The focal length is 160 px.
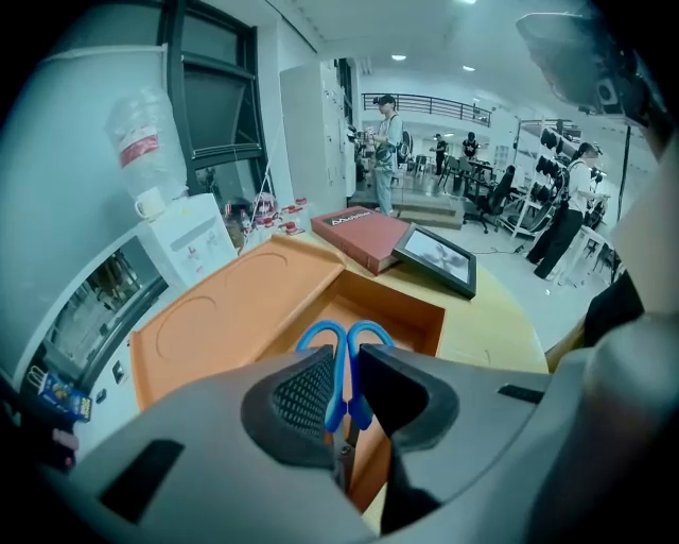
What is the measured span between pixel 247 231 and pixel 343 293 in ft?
4.054

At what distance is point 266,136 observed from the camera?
49.81 inches

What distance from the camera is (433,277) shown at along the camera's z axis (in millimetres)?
226

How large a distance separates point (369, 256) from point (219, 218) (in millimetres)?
697

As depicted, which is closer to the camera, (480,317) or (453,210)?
(480,317)

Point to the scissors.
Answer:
(343, 357)

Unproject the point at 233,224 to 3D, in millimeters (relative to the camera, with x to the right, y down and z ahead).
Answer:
(-805, -344, 1068)

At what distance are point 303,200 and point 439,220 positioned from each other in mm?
1806

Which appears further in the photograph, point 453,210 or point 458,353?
point 453,210

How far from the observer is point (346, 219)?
1.273 feet

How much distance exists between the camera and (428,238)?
0.284 meters

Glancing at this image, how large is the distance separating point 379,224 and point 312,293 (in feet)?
0.866

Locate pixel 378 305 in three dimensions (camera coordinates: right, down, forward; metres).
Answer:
(0.048, 0.044, 0.195)

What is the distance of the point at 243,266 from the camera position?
0.622ft

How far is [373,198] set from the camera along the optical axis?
7.878 ft

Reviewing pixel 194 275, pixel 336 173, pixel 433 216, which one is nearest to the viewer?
pixel 194 275

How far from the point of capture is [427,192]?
260.9cm

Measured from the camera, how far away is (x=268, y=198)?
4.488 ft
